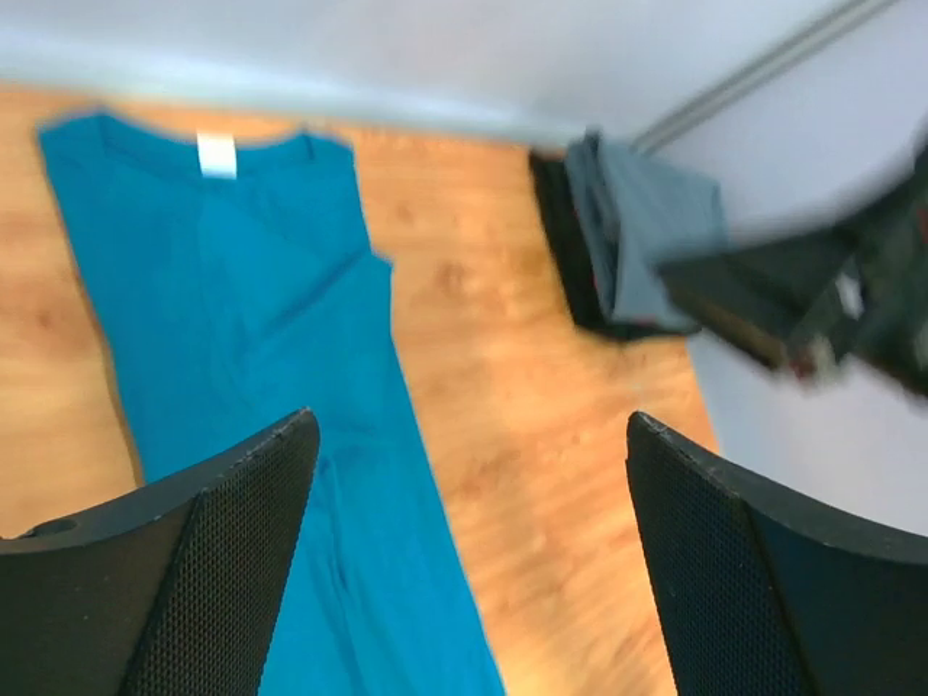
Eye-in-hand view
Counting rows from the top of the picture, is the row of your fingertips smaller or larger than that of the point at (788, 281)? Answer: larger
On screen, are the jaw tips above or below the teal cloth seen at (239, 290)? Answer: below
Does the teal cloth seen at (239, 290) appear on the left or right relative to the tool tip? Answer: left
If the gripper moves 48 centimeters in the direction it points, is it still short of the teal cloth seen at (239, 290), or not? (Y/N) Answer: N
